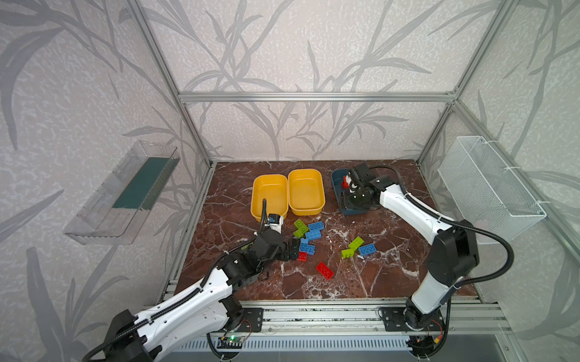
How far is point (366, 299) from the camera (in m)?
0.819
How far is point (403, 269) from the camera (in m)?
0.864
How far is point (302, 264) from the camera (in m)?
0.877
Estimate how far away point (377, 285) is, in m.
0.826
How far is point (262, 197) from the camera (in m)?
1.088
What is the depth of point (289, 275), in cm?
84.8
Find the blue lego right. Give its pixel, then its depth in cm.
(366, 249), 89.4 cm
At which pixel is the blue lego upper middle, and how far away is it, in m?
(312, 234), 0.939 m
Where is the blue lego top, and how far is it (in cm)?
(316, 226), 95.6 cm
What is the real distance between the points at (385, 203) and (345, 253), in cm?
35.5
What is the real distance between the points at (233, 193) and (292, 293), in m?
0.555
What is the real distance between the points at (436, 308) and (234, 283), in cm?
57.1
